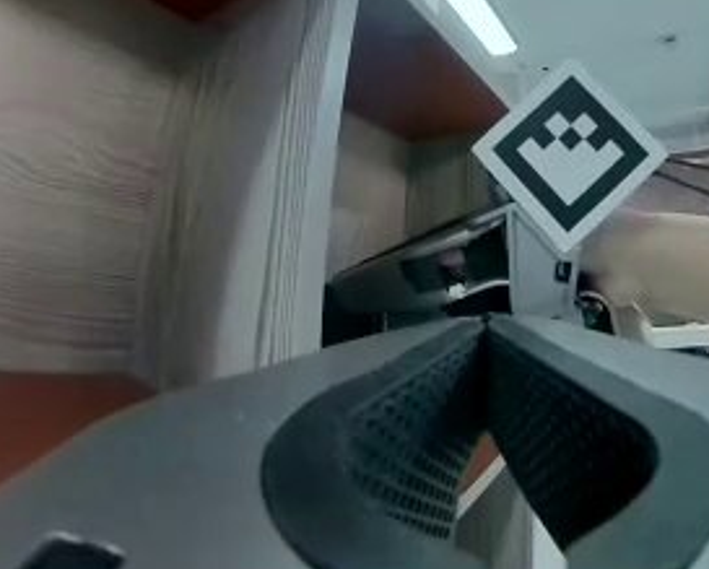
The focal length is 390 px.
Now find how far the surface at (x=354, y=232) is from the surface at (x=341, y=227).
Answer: 0.017 metres.
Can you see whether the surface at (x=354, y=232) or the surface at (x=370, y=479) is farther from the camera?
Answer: The surface at (x=354, y=232).
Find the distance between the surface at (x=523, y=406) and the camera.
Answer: 0.099 metres.
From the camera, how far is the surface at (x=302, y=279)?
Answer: 0.142 metres.
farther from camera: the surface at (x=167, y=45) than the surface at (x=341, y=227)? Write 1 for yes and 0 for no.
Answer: 0
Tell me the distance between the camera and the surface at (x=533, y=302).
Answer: 0.161 metres.
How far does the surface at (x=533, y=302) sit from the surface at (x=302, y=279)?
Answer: 0.095 metres.
